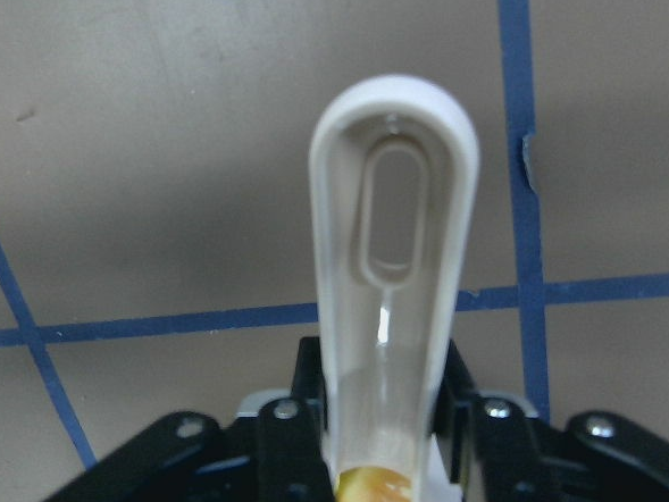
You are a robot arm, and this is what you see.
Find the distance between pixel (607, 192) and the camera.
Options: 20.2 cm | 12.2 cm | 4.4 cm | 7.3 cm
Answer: 20.2 cm
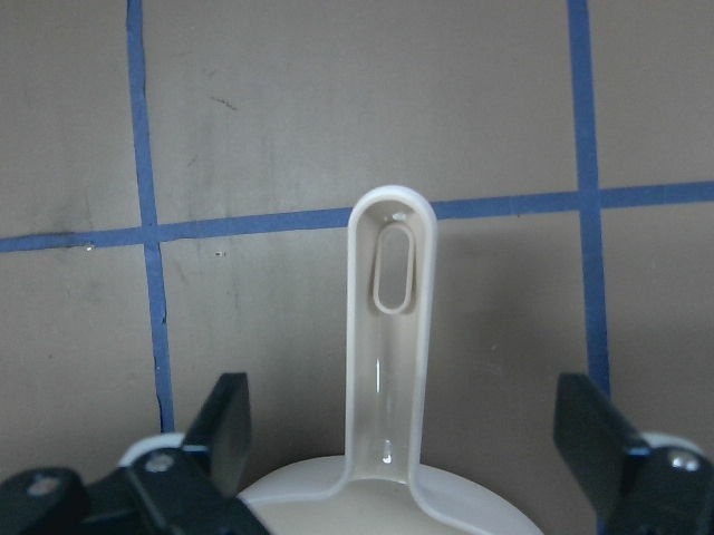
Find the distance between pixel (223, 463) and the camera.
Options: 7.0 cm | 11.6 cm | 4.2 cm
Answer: 11.6 cm
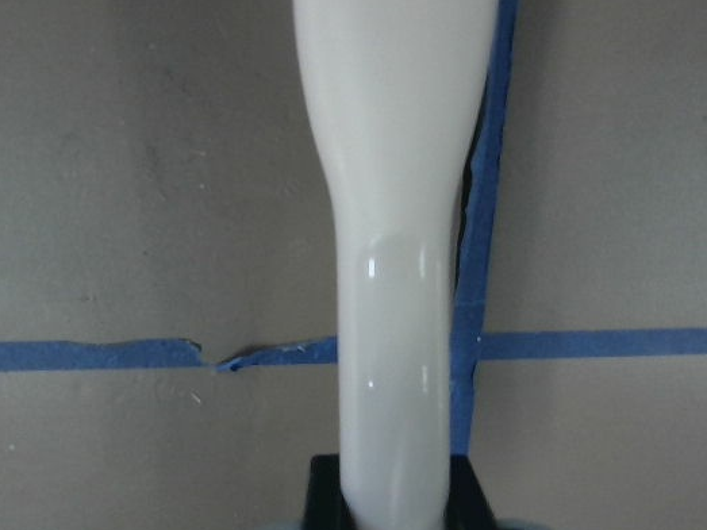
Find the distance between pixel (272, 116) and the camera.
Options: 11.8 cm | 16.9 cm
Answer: 16.9 cm
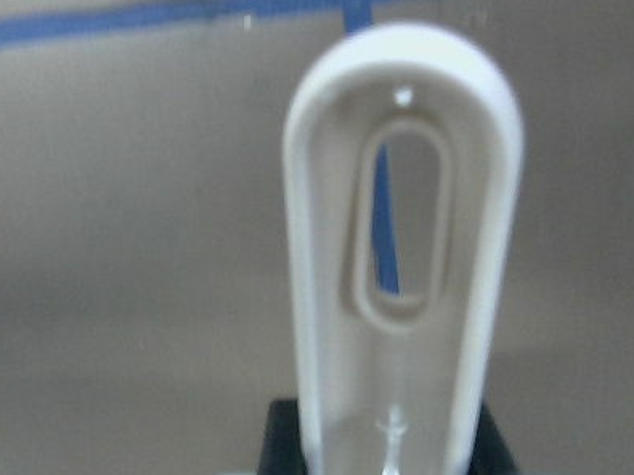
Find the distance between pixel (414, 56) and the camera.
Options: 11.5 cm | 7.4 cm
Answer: 11.5 cm
